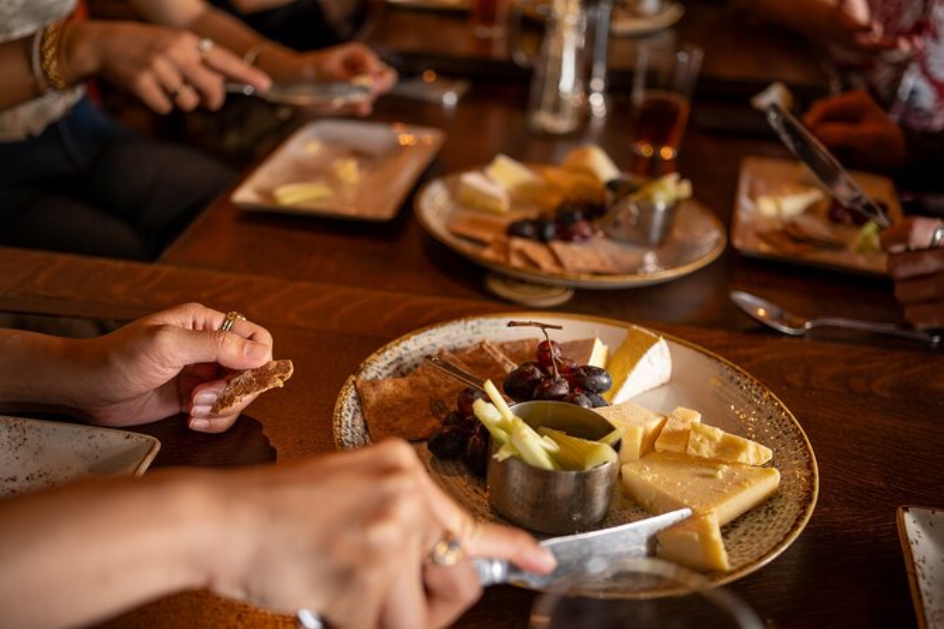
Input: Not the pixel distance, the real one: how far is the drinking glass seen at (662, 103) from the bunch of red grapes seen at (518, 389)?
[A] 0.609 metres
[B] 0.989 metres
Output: A
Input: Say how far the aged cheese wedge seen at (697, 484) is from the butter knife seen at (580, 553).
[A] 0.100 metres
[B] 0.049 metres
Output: A
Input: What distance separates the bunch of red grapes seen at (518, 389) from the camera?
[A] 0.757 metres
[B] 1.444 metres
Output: A
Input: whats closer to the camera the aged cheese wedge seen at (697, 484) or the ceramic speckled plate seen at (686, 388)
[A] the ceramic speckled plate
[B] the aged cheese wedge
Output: B
